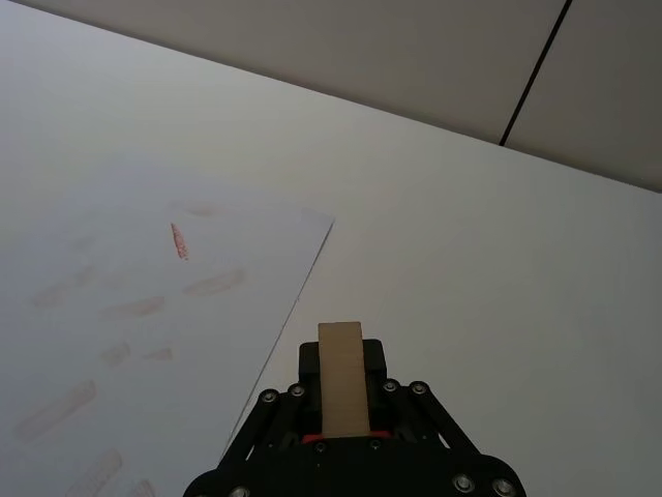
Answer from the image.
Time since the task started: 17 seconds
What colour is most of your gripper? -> Black
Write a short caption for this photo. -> A robot gripper holds a wooden block over a white table beside a marked sheet of paper.
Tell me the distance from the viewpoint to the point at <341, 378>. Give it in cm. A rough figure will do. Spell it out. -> Sixteen centimetres.
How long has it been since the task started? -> 17 seconds
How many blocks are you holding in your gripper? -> You are holding one block.
